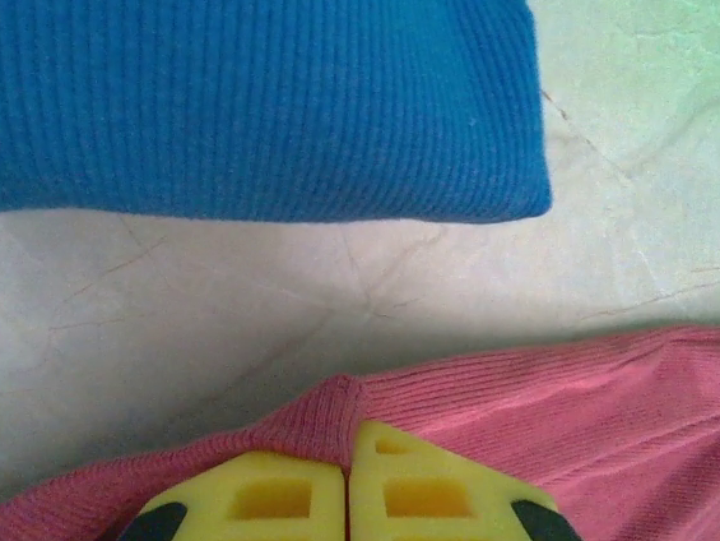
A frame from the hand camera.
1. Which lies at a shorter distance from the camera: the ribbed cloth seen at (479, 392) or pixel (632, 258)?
ribbed cloth seen at (479, 392)
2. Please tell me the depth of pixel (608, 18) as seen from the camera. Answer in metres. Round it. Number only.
0.12
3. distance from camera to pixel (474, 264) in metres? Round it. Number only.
0.13
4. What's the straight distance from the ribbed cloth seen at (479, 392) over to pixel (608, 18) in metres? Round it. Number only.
0.10
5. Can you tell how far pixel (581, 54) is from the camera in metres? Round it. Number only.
0.13
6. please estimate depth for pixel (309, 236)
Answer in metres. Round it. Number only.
0.11
